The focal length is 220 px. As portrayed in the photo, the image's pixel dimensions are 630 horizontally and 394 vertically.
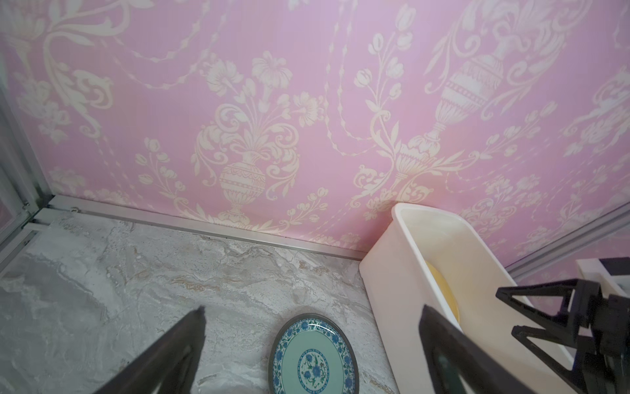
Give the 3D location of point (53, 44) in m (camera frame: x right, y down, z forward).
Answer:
(-0.301, -0.161, 0.256)

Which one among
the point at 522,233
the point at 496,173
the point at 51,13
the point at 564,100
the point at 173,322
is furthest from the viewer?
the point at 522,233

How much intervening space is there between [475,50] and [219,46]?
0.33 metres

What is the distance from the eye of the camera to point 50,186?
380 mm

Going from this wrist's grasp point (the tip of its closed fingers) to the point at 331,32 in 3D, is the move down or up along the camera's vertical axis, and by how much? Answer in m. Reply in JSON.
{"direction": "up", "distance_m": 0.234}

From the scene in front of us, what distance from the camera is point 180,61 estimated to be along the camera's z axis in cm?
27.7

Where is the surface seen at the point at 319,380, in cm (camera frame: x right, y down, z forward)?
(1.1, 27.3, 34.5)

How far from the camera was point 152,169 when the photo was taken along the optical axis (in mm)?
376

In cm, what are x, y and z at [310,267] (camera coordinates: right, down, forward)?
(-0.5, 14.9, 47.7)

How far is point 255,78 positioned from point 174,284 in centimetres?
32.2

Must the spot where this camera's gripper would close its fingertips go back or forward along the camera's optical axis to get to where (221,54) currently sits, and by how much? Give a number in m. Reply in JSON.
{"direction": "forward", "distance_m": 0.182}

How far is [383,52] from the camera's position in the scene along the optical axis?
0.947 ft

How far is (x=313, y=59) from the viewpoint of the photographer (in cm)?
28.8

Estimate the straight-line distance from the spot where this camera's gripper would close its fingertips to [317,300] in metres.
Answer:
0.37

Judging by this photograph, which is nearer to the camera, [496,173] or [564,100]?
[564,100]

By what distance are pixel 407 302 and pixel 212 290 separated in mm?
331

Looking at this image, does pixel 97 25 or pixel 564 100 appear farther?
pixel 564 100

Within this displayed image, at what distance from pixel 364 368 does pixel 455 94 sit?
0.45 meters

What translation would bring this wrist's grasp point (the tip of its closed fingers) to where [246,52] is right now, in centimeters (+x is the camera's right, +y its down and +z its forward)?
(-8.2, -21.6, 18.3)

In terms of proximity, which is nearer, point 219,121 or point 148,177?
point 219,121

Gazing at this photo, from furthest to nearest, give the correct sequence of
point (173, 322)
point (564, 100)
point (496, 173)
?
point (496, 173)
point (564, 100)
point (173, 322)

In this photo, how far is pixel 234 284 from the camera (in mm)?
392

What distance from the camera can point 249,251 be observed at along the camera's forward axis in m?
0.45

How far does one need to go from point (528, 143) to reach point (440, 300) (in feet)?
1.06

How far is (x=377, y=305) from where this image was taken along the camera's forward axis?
447 mm

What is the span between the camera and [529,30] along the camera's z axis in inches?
11.19

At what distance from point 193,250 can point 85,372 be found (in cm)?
18.2
